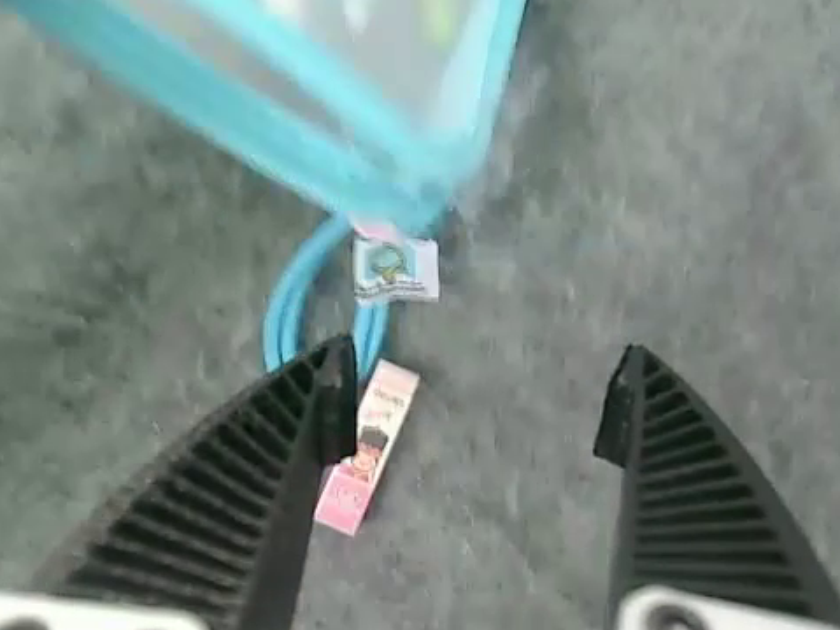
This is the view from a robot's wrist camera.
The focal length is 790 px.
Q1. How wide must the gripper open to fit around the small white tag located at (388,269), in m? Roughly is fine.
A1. Approx. 0.02 metres.

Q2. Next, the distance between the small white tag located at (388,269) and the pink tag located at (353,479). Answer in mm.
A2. Approx. 76 millimetres.

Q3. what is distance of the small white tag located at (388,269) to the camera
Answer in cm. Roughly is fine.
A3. Approx. 30 centimetres.

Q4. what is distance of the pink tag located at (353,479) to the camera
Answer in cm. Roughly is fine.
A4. Approx. 27 centimetres.

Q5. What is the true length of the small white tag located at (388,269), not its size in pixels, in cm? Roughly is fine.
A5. Approx. 3 centimetres.

